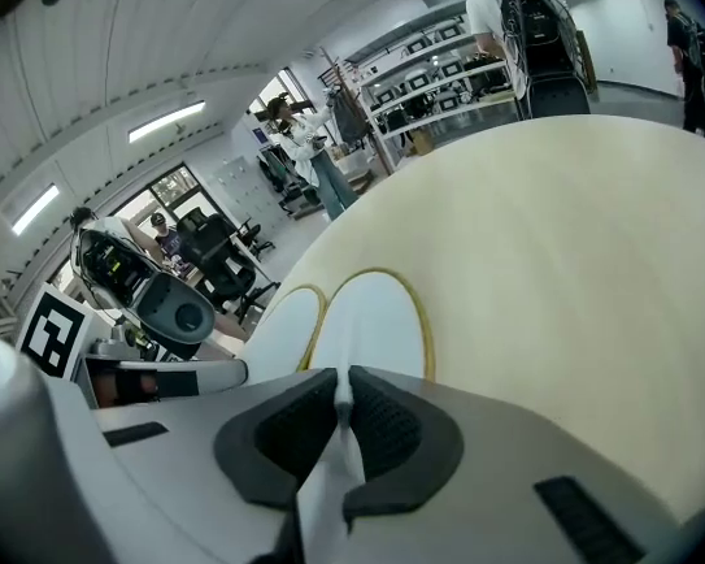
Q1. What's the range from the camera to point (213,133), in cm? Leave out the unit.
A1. 280.3

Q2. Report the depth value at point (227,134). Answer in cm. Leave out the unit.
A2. 307.1

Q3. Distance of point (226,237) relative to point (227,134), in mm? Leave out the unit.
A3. 3466

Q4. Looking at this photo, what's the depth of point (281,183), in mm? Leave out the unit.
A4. 4023

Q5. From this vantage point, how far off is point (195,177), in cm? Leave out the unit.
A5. 285.0

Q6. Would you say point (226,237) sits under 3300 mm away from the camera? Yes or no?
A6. Yes.

